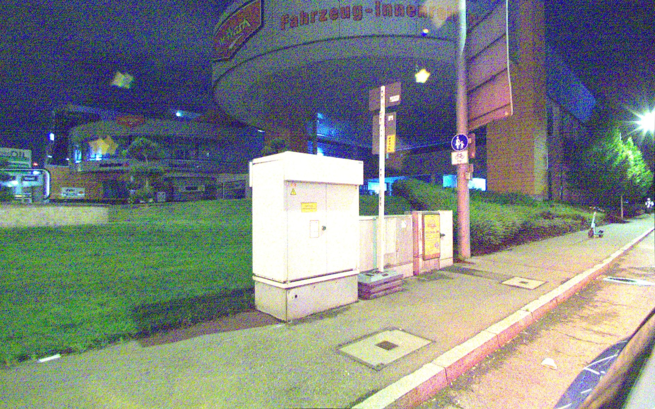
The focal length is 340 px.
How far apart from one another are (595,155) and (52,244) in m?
35.8

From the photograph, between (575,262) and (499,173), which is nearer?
(575,262)

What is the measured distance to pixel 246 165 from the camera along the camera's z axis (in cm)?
5351

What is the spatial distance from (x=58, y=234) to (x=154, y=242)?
1450 mm

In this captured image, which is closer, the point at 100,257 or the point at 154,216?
the point at 100,257

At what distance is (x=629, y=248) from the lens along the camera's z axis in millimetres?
10241

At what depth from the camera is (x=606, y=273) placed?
23.5 ft

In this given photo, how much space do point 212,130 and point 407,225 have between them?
4863cm

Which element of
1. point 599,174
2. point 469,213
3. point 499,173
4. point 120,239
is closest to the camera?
point 120,239

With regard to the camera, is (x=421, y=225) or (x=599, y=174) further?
(x=599, y=174)

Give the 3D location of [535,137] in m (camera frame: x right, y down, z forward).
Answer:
(14.95, -4.26, 23.81)

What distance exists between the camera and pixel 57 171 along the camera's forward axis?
52487 mm

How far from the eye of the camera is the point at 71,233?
5795 mm

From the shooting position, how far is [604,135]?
28.6 meters

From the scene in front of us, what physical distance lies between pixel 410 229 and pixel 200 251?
154 inches

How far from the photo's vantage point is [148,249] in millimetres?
5783

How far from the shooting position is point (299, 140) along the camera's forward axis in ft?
151

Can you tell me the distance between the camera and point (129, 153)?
1206cm

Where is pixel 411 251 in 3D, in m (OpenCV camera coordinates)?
(1.63, 0.90, 6.28)

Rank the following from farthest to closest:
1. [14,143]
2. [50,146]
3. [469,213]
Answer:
[50,146] → [14,143] → [469,213]

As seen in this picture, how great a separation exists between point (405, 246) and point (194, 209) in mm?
7678

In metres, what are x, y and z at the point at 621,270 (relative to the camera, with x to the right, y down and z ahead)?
(6.54, 1.48, 7.43)

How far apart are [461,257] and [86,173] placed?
63.1 m
